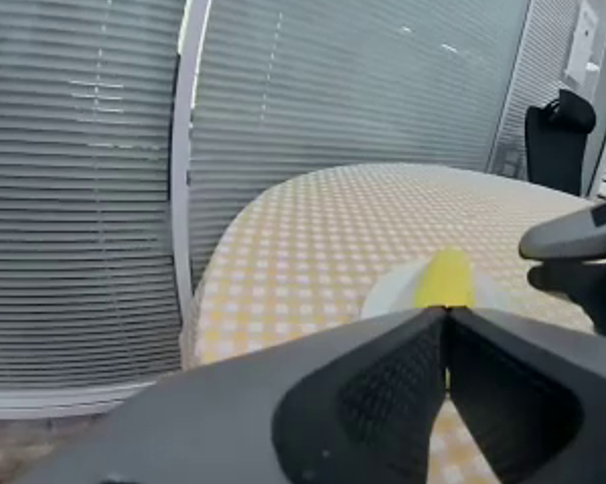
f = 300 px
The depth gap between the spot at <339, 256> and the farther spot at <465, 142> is 606 millimetres.
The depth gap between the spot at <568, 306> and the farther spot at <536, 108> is 585 millimetres.
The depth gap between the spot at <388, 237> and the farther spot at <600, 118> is 1154 millimetres.
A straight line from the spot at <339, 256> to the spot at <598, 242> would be 254 millimetres long.
